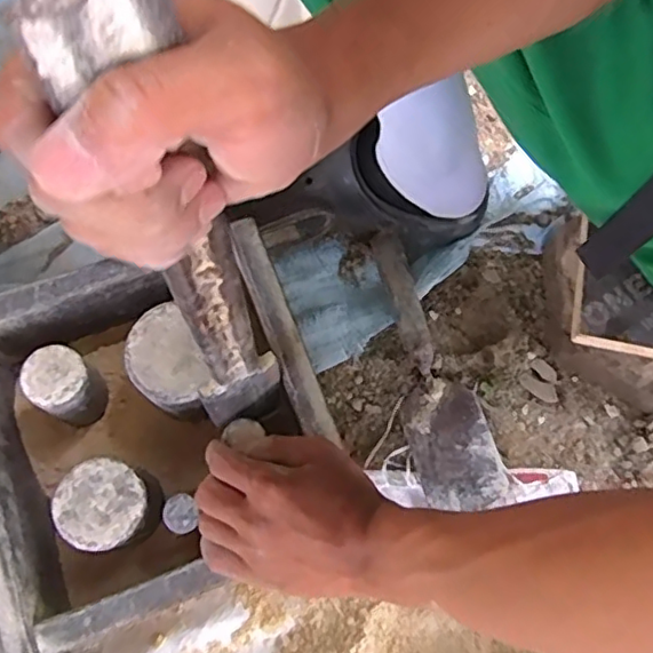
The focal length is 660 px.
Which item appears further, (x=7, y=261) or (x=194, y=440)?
(x=7, y=261)

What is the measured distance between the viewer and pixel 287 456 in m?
0.423

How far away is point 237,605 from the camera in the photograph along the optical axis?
0.520 metres

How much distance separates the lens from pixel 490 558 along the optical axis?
0.909ft

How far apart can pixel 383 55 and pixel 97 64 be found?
0.111m

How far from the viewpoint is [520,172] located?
66.5cm

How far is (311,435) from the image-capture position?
45.1 centimetres

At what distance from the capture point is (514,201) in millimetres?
653

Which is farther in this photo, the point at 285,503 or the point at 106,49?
the point at 285,503

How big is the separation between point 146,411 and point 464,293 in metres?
0.308

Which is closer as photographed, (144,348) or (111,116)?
(111,116)

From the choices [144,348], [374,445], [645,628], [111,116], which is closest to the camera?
[111,116]

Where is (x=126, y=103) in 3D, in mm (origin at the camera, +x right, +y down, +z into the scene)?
(-46, -51, 151)

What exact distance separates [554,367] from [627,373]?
6.6 cm

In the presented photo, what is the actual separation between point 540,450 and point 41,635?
0.402m

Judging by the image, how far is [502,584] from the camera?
0.858 feet

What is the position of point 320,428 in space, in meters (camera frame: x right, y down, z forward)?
(-0.004, 0.069, 0.454)

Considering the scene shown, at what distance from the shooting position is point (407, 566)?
1.108ft

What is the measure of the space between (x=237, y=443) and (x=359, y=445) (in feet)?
0.533

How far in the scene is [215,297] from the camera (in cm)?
30.1

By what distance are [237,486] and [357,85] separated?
0.869 feet

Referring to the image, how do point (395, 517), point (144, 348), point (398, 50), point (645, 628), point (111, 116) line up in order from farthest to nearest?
1. point (144, 348)
2. point (395, 517)
3. point (398, 50)
4. point (645, 628)
5. point (111, 116)

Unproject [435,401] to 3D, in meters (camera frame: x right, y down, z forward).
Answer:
(0.095, 0.066, 0.578)
